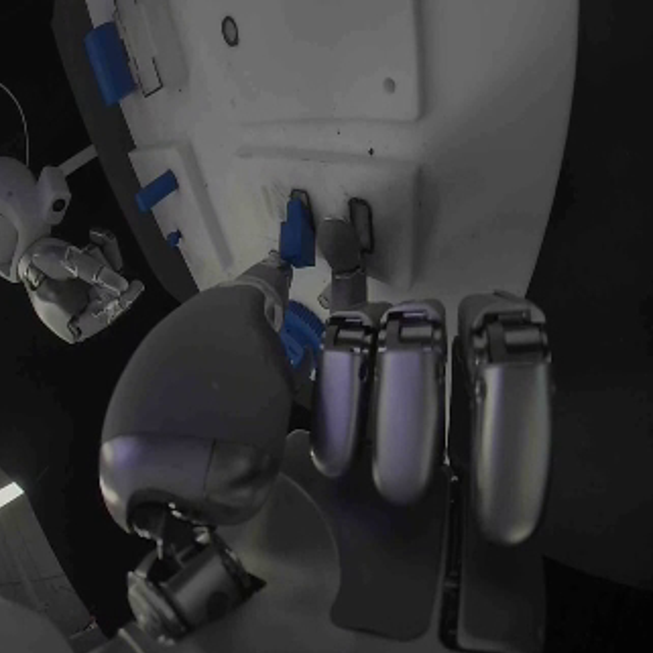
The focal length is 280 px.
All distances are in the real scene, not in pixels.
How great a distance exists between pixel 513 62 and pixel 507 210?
0.041 meters

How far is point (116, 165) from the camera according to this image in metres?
0.361

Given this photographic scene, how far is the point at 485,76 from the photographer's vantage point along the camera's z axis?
0.062 m

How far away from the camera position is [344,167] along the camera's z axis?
10.6cm

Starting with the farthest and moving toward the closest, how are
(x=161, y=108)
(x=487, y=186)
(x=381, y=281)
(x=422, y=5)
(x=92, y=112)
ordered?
(x=92, y=112)
(x=161, y=108)
(x=381, y=281)
(x=487, y=186)
(x=422, y=5)

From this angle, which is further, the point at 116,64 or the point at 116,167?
the point at 116,167

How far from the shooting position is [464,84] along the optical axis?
2.65 inches

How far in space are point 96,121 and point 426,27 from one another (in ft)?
1.780

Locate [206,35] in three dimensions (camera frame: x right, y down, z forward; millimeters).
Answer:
(-60, -117, 99)

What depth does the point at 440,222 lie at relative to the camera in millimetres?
104

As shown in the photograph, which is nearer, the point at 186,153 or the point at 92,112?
the point at 186,153

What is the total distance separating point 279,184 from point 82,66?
0.458 meters

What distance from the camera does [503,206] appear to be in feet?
0.275

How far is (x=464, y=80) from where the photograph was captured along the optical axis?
6.7 cm

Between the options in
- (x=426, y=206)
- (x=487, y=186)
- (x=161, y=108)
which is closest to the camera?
(x=487, y=186)

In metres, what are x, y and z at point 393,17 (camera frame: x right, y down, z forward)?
(0.022, -0.073, 0.060)

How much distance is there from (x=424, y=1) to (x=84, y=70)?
509 mm

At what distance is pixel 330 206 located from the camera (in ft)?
0.407

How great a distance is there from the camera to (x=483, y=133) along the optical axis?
0.074 metres

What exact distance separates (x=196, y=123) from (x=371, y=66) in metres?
0.144

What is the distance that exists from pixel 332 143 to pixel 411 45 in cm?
5.4

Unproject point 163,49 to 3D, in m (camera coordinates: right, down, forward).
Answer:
(-0.100, -0.134, 0.115)

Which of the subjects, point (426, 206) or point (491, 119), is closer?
point (491, 119)
